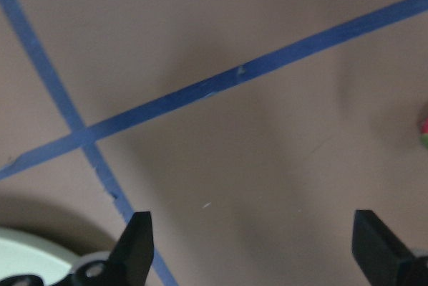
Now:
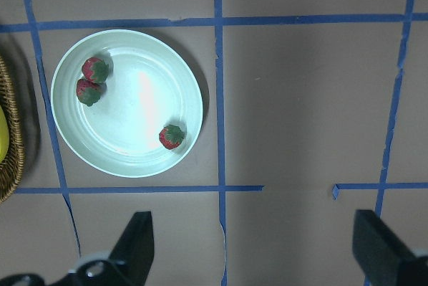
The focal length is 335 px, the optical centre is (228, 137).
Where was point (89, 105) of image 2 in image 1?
out of view
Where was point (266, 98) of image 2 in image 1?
[241, 228]
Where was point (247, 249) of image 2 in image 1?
out of view
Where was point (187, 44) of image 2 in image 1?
[50, 194]
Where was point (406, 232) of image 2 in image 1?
out of view
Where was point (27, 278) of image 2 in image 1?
on the gripper
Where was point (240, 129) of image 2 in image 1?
[218, 285]
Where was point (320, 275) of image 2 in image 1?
out of view
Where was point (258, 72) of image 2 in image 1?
[204, 193]
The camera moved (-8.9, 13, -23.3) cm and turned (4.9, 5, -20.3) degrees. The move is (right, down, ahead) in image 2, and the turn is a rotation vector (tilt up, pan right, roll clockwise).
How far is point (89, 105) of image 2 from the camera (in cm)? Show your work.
In image 1: out of view, so can't triangulate
Depth ~ 43.7 cm
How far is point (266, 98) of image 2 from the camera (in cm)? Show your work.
In image 1: (241, 228)
Lens distortion: small
Corrected for the turn = (241, 228) rotated by (-4.9, -5, 20.3) degrees = (174, 253)
Disparity in y = 253 - 98 = 155 px
Pixels from centre = 253 - 137 = 116 px
Depth = (focal length * move down - pixels from centre * move ahead) / disparity = (335 * 13 - 116 * (-23.3)) / 155 = (4355 - (-2702.8)) / 155 = 7057.8 / 155 = 45.5 cm
